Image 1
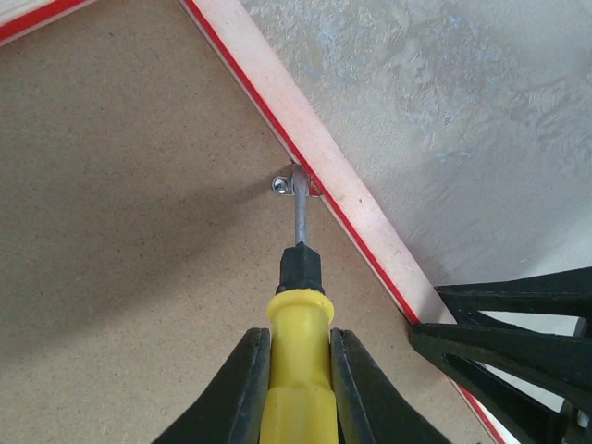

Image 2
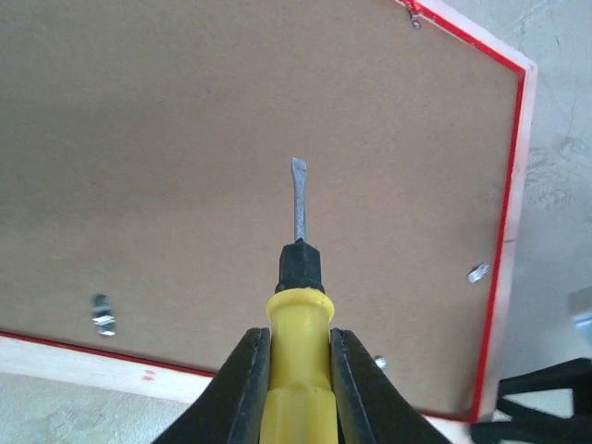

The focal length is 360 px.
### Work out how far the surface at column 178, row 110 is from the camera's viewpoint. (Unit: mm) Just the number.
225

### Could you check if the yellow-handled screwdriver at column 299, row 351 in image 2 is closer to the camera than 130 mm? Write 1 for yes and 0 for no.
1

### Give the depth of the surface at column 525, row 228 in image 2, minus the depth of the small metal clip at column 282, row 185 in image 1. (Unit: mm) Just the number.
180

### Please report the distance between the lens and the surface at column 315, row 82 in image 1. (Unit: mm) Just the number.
167

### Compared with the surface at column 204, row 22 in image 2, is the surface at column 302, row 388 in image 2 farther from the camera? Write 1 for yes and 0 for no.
0

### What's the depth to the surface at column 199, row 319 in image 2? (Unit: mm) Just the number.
210

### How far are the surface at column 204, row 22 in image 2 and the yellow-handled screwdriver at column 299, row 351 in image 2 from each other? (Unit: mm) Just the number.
237

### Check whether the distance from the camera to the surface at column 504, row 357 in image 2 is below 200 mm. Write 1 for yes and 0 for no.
0

